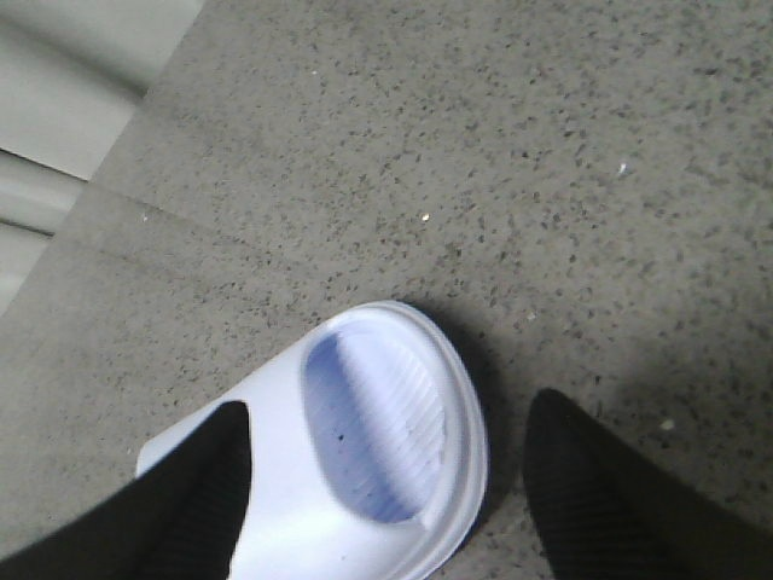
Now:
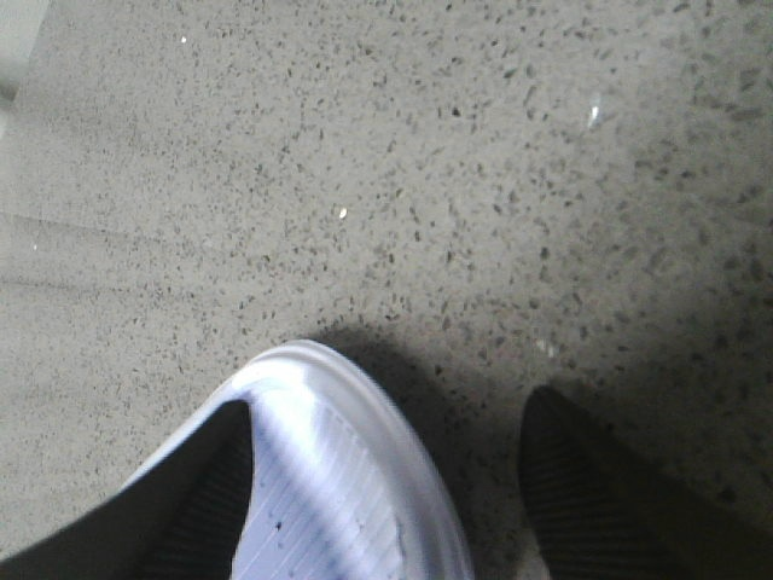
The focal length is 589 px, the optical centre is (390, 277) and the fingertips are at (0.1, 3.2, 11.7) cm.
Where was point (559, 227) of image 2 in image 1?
[585, 242]
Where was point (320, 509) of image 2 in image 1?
[382, 419]
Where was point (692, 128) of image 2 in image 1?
[684, 186]
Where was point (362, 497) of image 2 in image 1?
[415, 409]
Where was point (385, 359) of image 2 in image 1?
[444, 323]
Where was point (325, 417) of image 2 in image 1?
[397, 353]
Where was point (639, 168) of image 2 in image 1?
[645, 208]
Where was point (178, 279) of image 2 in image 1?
[278, 255]
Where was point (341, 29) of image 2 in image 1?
[447, 84]
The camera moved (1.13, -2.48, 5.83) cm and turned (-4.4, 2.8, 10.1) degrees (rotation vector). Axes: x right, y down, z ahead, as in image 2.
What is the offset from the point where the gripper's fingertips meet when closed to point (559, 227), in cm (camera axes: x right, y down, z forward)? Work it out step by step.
Match in image 1: (585, 242)
Lens distortion: small
Without the rotation = (585, 242) rotated by (4.4, -2.8, -10.1) degrees = (542, 166)
Disparity in y = 166 - 227 = -61 px
Pixels from centre = 166 - 277 = -111 px
Depth = (focal length * move down - pixels from centre * move ahead) / disparity = (589 * (-2.48) - (-111) * 5.83) / (-61) = (-1460.72 - (-647.13)) / (-61) = -813.59 / (-61) = 13.3 cm
Right of the camera = (x - centre x) * depth / focal length = (559 - 390) * 13.3 / 589 = 3.8 cm
Down from the camera = (y - centre y) * depth / focal length = (227 - 277) * 13.3 / 589 = -1.1 cm
Offset = (right, down, depth) - fingertips = (3.8, -1.1, 13.3) - (0.1, 3.2, 11.7) = (3.7, -4.3, 1.6) cm
Between the fingers? no
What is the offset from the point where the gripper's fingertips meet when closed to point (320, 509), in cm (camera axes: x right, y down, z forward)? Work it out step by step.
Match in image 1: (382, 419)
Lens distortion: small
Without the rotation = (382, 419) rotated by (4.4, -2.8, -10.1) degrees = (374, 374)
Disparity in y = 374 - 509 = -135 px
Pixels from centre = 374 - 277 = 97 px
Depth = (focal length * move down - pixels from centre * move ahead) / disparity = (589 * (-2.48) - 97 * 5.83) / (-135) = (-1460.72 - 565.51) / (-135) = -2026.23 / (-135) = 15.0 cm
Right of the camera = (x - centre x) * depth / focal length = (320 - 390) * 15.0 / 589 = -1.8 cm
Down from the camera = (y - centre y) * depth / focal length = (509 - 277) * 15.0 / 589 = 5.9 cm
Offset = (right, down, depth) - fingertips = (-1.8, 5.9, 15.0) - (0.1, 3.2, 11.7) = (-1.9, 2.7, 3.3) cm
Between the fingers? no
